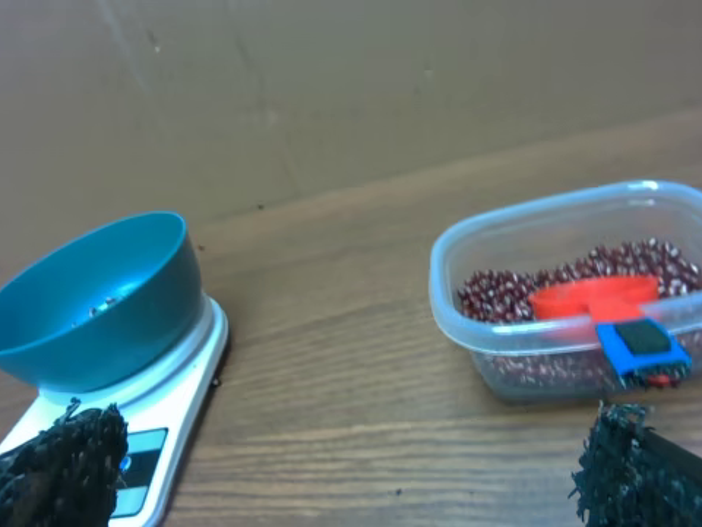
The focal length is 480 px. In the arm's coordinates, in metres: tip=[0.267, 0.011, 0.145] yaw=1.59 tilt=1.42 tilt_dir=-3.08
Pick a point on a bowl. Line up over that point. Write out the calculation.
Bowl: pixel (103, 312)
Spot straight below the gripper: below the picture
Error right in the picture ≈ -0.183 m
Error up in the picture ≈ 0.166 m
Picture right, in the arm's axes = (cos(yaw), sin(yaw)) = (cos(1.59), sin(1.59)) = (-0.019, 1.000)
Picture up, in the arm's axes = (-sin(yaw), cos(yaw)) = (-1.000, -0.019)
Move = error right × picture right + error up × picture up = -0.183 × (-0.019, 1.000) + 0.166 × (-1.000, -0.019) = (-0.163, -0.186) m
New position = tip + move = (0.267, 0.011) + (-0.163, -0.186) = (0.104, -0.175) m
Distance to move = √((-0.163)² + (-0.186)²) = 0.247 m
Lined up before moving (within 0.02 m)? 0.247 ≥ 0.02, so no
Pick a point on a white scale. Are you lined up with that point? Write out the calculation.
White scale: pixel (157, 397)
Spot straight below the gripper: below the picture
Error right in the picture ≈ -0.190 m
Error up in the picture ≈ 0.166 m
Picture right, in the arm's axes = (cos(yaw), sin(yaw)) = (cos(1.59), sin(1.59)) = (-0.019, 1.000)
Picture up, in the arm's axes = (-sin(yaw), cos(yaw)) = (-1.000, -0.019)
Move = error right × picture right + error up × picture up = -0.190 × (-0.019, 1.000) + 0.166 × (-1.000, -0.019) = (-0.162, -0.193) m
New position = tip + move = (0.267, 0.011) + (-0.162, -0.193) = (0.105, -0.182) m
Distance to move = √((-0.162)² + (-0.193)²) = 0.252 m
Lined up (within 0.02 m)? 0.252 ≥ 0.02, so no
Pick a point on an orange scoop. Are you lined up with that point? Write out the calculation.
Orange scoop: pixel (566, 300)
Spot straight below the gripper: below the picture
Error right in the picture ≈ 0.089 m
Error up in the picture ≈ 0.155 m
Picture right, in the arm's axes = (cos(yaw), sin(yaw)) = (cos(1.59), sin(1.59)) = (-0.019, 1.000)
Picture up, in the arm's axes = (-sin(yaw), cos(yaw)) = (-1.000, -0.019)
Move = error right × picture right + error up × picture up = 0.089 × (-0.019, 1.000) + 0.155 × (-1.000, -0.019) = (-0.157, 0.086) m
New position = tip + move = (0.267, 0.011) + (-0.157, 0.086) = (0.110, 0.097) m
Distance to move = √((-0.157)² + 0.086²) = 0.179 m
Lined up (within 0.02 m)? 0.179 ≥ 0.02, so no
